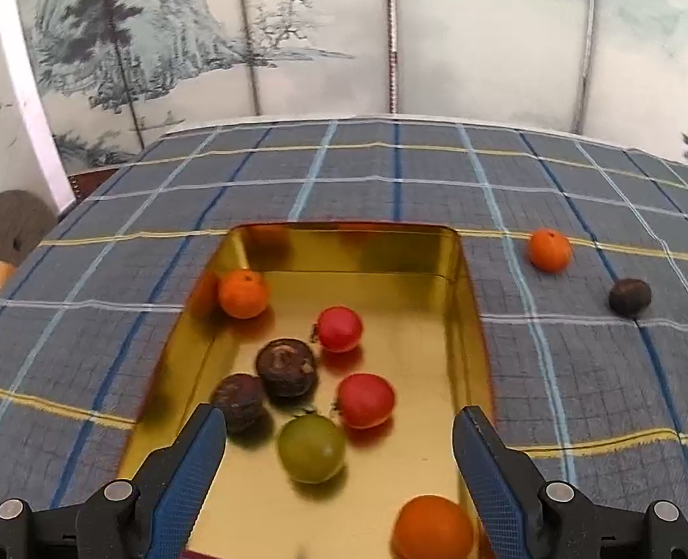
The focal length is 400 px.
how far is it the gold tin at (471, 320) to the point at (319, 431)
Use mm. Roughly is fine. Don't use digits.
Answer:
one hundred ten millimetres
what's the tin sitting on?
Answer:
a grey-blue plaid cloth
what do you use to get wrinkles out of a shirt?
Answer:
an iron or a steamer
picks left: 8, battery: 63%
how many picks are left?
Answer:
There are 8 picks left.
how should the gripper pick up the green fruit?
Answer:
gently, with a light grip around its sides
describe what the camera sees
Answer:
A gripper is over a gold rectangular tin holding orange, red, green and dark purple fruit, with two more fruits on the plaid cloth to the right.
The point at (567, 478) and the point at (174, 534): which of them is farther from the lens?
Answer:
the point at (567, 478)
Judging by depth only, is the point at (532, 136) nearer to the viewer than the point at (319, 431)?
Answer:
no
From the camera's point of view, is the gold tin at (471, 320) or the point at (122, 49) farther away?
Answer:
the point at (122, 49)
